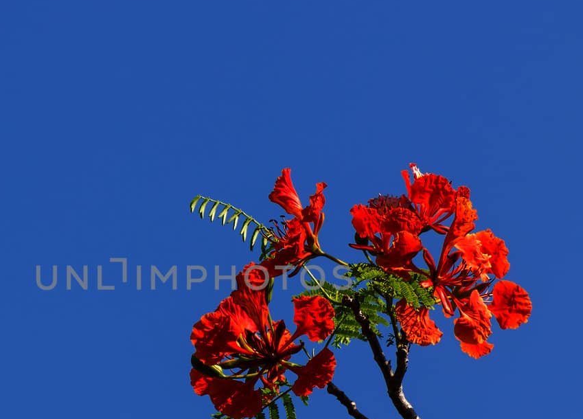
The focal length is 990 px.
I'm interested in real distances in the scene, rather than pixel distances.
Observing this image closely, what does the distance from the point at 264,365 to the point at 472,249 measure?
889 mm

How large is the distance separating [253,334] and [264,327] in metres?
0.06

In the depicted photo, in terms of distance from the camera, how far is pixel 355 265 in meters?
3.48

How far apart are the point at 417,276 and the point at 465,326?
0.88 feet

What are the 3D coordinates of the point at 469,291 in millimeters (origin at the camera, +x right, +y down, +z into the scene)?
(659, 307, 3747)

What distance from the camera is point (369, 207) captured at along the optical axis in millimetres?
3681

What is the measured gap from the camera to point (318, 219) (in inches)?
150

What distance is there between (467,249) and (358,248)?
0.41m

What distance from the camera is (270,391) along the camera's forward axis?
343 cm

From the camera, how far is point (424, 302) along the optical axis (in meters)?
3.32

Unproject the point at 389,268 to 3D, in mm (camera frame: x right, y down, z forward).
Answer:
(346, 211, 3537)

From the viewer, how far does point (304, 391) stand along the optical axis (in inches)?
128

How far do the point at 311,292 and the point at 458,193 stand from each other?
0.71 metres

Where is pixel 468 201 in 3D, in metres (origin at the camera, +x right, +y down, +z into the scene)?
(0.65, -0.03, 3.75)

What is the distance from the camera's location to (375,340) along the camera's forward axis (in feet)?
10.6

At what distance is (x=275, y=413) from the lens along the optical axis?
345cm

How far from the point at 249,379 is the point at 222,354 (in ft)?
0.47

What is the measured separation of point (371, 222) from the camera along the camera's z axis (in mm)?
3616
